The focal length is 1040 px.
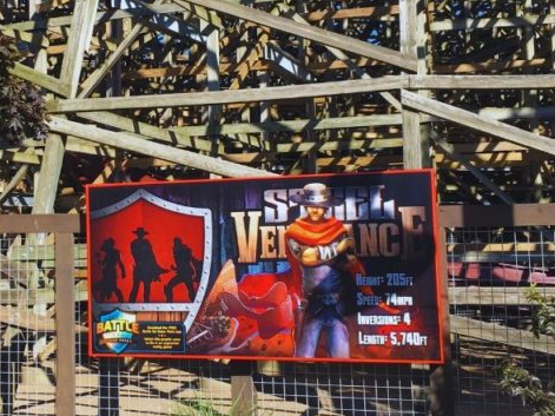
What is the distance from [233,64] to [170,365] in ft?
30.3

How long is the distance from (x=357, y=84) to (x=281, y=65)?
4061 millimetres

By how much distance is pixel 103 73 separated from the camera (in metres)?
11.9

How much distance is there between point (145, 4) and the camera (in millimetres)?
14154

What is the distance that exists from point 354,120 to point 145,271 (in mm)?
5783

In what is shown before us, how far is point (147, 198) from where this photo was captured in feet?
26.4

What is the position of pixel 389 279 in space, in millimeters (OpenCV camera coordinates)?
(766, 493, 7426)

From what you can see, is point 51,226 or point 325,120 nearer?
point 51,226

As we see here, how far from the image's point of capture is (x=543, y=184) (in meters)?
16.5

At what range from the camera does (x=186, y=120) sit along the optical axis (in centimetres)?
1880

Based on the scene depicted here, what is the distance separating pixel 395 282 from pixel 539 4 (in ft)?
36.3

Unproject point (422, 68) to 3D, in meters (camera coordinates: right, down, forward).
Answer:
(1.38, -1.34, 10.21)

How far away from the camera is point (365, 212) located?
756 centimetres

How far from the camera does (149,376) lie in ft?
28.3

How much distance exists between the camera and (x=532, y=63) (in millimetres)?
15520

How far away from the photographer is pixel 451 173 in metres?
16.7

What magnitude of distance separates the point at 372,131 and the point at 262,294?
10.6 metres

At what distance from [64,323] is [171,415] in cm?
113

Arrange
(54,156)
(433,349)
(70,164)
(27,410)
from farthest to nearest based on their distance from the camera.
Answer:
(70,164), (54,156), (27,410), (433,349)

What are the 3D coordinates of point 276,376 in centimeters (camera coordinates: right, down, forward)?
(-2, 130, 825)

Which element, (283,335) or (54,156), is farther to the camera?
(54,156)

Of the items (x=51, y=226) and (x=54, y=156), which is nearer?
(x=51, y=226)

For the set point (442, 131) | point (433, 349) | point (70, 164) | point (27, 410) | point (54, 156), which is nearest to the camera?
point (433, 349)
